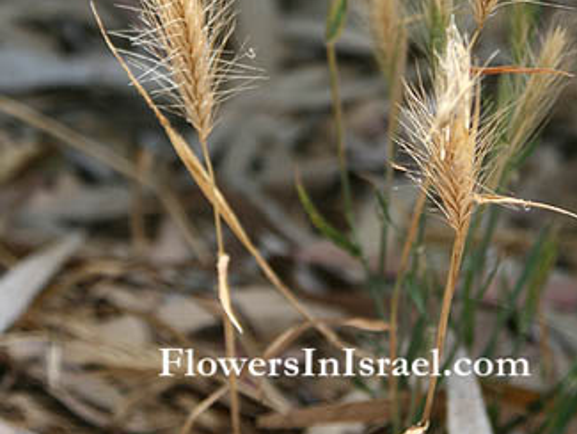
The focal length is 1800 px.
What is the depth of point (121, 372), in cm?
62.3
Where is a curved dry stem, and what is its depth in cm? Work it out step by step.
Position in the image: (215, 196)
Endpoints: (91, 4), (339, 349)
Size in the image = √((339 - 91)² + (349 - 4)²) = 425 px
True size ≈ 11.7 cm
Distance from the camera = focal length × true size / size in the image = 1800 × 11.7 / 425 = 49.6 cm
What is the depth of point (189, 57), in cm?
47.3
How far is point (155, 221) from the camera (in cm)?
73.2
